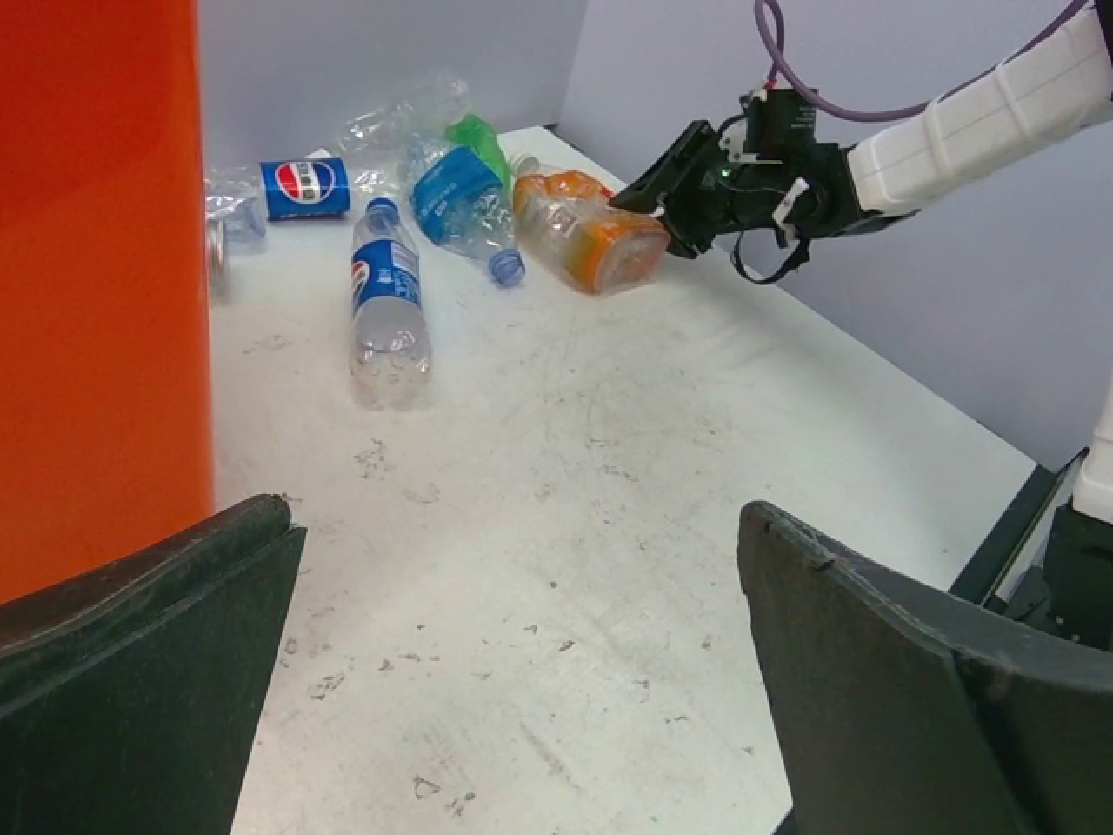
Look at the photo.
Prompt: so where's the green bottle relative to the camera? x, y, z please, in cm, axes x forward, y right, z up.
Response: (82.2, -7.1, 32.0)

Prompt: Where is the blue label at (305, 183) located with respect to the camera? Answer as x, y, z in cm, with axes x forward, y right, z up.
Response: (69.8, -21.7, 22.7)

